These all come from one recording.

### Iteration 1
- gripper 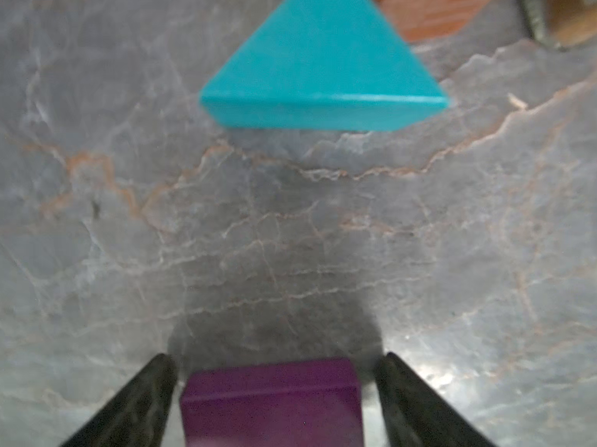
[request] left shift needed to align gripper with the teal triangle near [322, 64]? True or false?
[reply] false

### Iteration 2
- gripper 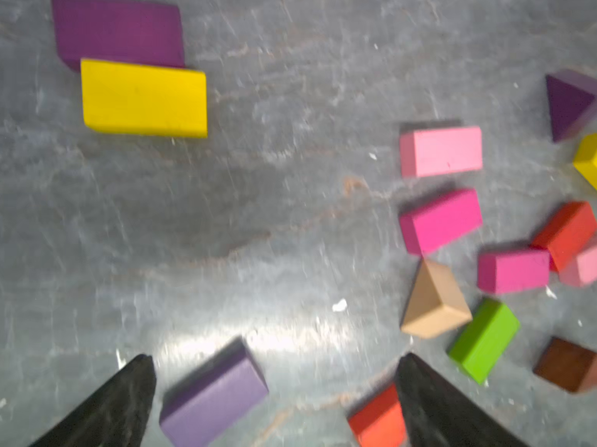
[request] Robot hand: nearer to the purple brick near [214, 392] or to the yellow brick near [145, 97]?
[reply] the purple brick

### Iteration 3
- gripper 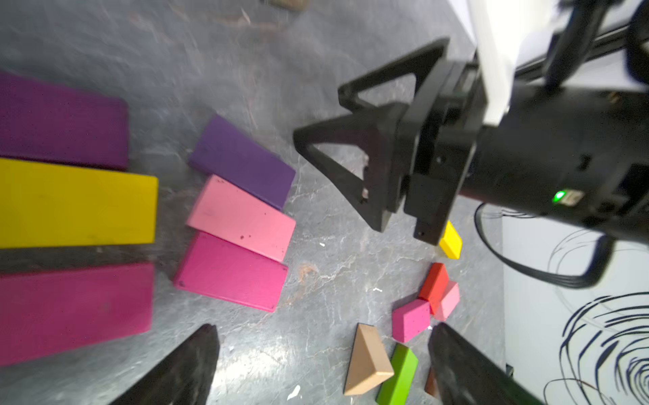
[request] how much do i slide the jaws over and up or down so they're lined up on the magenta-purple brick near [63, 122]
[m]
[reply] left by 0.103 metres, then up by 0.075 metres

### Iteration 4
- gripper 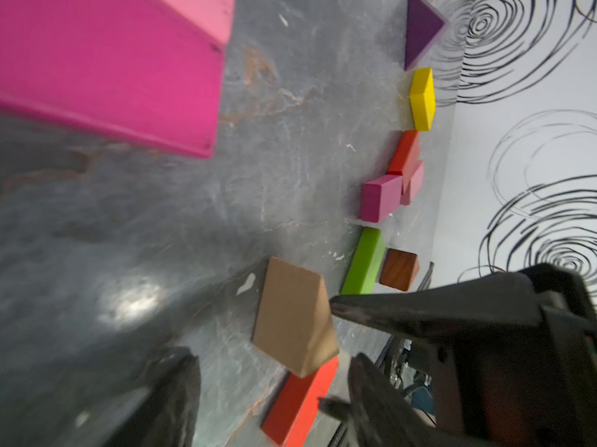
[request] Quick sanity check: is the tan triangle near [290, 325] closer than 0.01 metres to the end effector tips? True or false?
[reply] false
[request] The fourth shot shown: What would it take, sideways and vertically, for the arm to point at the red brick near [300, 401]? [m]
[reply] right by 0.015 metres, then down by 0.064 metres

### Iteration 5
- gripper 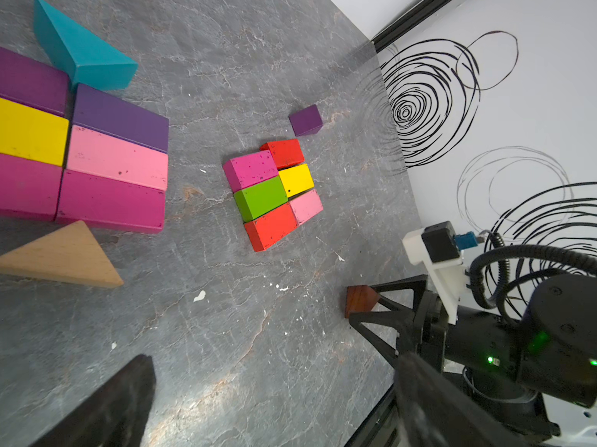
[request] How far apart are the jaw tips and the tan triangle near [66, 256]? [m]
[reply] approx. 0.118 metres

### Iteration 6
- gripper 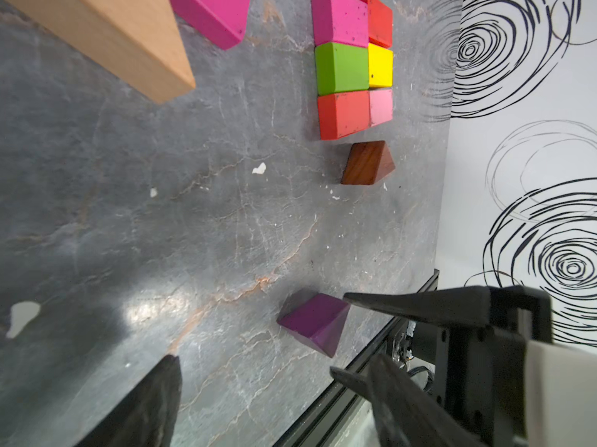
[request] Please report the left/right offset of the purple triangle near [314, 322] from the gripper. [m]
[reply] right by 0.029 metres
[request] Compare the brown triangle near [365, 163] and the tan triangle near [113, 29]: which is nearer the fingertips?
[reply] the tan triangle
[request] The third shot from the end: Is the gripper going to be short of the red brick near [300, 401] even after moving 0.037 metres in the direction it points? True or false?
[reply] false
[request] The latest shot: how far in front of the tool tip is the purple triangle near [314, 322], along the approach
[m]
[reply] approx. 0.067 metres
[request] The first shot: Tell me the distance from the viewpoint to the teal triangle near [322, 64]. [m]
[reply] approx. 0.058 metres
